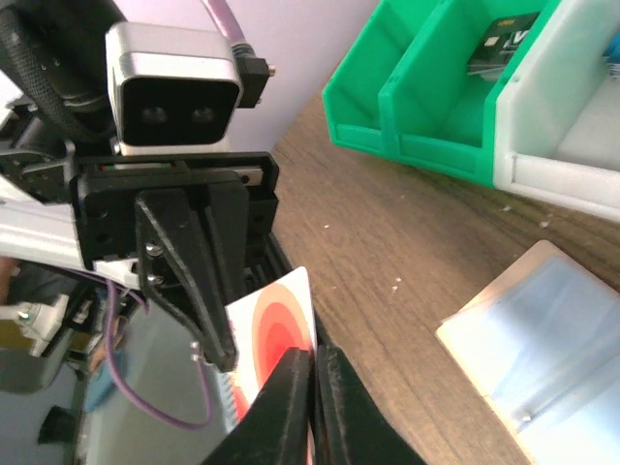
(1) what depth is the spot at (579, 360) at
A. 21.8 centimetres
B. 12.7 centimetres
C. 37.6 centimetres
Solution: A. 21.8 centimetres
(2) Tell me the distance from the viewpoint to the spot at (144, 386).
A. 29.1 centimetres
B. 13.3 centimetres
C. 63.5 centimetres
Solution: C. 63.5 centimetres
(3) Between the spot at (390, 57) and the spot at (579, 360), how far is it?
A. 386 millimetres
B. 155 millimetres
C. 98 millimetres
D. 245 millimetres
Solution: A. 386 millimetres
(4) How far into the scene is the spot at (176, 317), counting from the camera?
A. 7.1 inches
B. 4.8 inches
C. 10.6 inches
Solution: A. 7.1 inches
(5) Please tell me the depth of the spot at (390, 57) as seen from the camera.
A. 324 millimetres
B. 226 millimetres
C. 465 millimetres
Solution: C. 465 millimetres
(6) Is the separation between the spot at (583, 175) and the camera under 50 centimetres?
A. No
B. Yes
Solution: B. Yes
